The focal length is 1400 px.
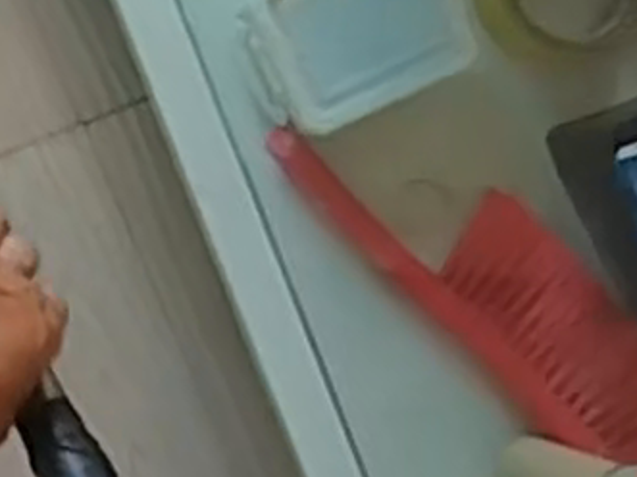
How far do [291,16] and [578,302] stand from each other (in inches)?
10.18

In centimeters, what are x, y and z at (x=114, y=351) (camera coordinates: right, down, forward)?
(-16.9, 9.3, 114.5)

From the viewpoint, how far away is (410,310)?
0.868 metres

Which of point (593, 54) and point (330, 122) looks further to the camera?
point (593, 54)

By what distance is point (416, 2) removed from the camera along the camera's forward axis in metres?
0.830

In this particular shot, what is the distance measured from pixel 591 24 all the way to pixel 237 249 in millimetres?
269

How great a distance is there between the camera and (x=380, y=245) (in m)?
0.866

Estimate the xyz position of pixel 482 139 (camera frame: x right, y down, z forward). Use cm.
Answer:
(10.3, -6.2, 89.3)

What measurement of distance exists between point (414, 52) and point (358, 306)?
157mm

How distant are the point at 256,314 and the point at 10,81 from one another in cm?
36.5

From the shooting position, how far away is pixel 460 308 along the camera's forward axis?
0.876 meters

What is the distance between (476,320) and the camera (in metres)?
0.878

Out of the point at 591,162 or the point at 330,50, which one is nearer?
the point at 330,50

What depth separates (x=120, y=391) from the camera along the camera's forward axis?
1.147 meters

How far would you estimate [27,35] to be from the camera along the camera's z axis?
111.4cm

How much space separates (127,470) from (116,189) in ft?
0.773

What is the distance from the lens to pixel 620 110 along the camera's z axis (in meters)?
0.927

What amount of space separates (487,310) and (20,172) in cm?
43.8

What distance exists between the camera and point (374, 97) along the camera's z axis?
2.689 ft

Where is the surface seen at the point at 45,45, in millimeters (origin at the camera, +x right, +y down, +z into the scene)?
(-218, -154, 1114)
